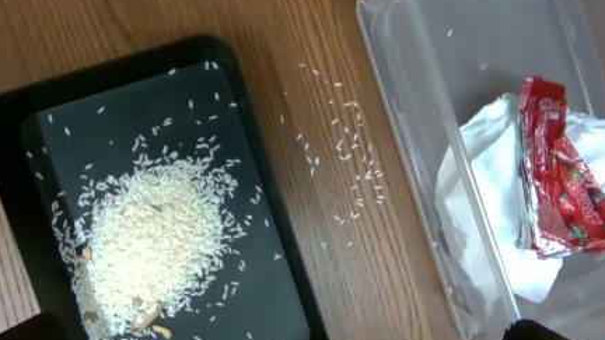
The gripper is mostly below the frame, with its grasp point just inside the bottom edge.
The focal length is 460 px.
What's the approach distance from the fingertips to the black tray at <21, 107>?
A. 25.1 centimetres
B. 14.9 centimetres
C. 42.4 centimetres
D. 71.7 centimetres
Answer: A.
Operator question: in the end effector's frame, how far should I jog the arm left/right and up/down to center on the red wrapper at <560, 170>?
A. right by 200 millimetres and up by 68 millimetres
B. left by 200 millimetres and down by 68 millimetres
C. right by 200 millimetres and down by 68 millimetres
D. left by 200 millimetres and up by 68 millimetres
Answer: C.
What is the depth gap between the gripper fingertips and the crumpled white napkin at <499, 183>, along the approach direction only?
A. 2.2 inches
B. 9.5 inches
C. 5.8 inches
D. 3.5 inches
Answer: B.
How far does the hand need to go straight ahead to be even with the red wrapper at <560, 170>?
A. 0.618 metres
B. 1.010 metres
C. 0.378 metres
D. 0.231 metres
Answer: D.
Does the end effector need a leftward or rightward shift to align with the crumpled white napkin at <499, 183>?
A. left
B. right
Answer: B.
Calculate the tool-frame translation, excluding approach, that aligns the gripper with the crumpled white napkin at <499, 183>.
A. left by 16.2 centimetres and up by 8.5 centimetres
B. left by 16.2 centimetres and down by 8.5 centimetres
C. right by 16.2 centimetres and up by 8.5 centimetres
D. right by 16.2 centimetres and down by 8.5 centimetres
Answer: D.
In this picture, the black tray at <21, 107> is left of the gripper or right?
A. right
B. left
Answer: B.
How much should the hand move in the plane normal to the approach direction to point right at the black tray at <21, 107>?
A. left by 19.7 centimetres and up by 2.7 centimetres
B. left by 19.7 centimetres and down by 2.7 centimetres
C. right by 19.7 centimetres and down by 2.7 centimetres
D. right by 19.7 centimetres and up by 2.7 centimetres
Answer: B.
